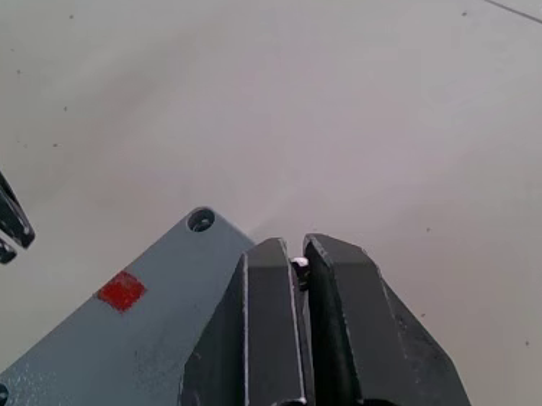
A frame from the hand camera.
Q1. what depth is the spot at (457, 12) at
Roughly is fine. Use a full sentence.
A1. The photo places the spot at (457, 12) at a depth of 28 cm.

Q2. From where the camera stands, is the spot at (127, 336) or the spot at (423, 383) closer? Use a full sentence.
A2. Of the spot at (127, 336) and the spot at (423, 383), the shallower in depth is the spot at (423, 383).

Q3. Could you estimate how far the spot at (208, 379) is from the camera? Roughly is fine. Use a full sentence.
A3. The camera is separated from the spot at (208, 379) by 7 cm.

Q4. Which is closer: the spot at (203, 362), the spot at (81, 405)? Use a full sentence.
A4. Comparing the spot at (203, 362) with the spot at (81, 405), the nearer to the camera is the spot at (203, 362).

